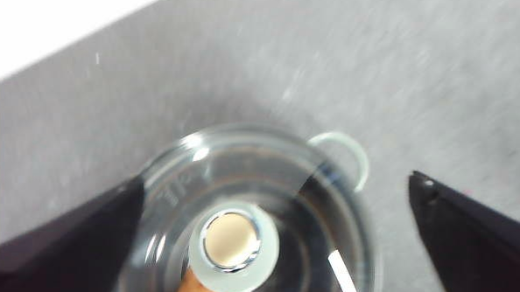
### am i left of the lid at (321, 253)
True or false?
true

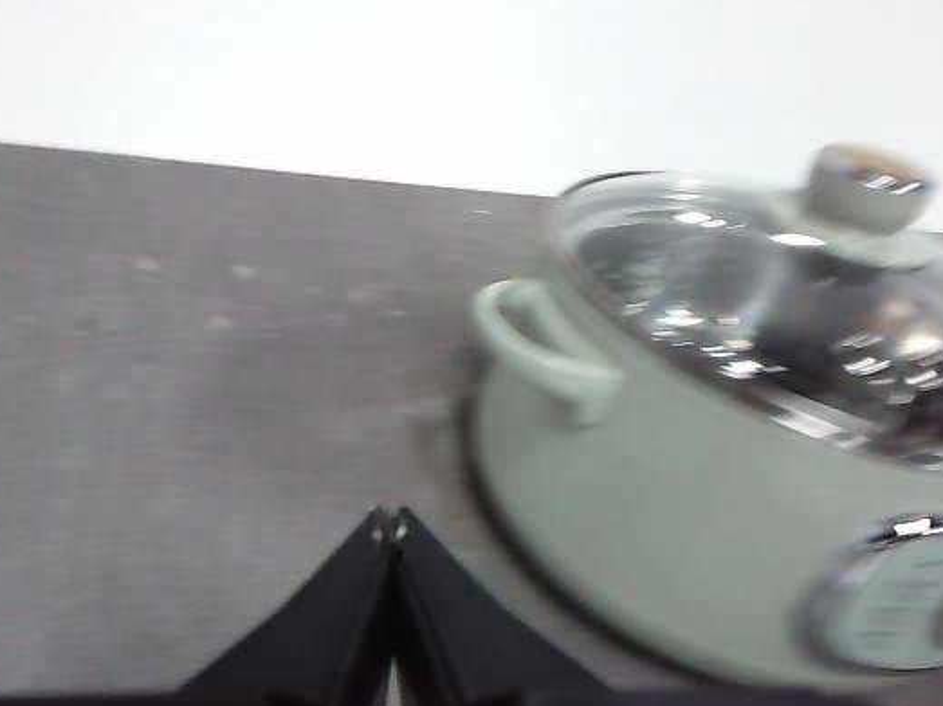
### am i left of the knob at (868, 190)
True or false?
true

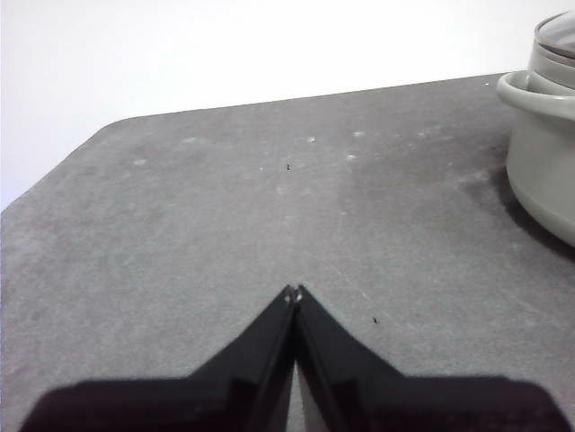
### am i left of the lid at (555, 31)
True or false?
true

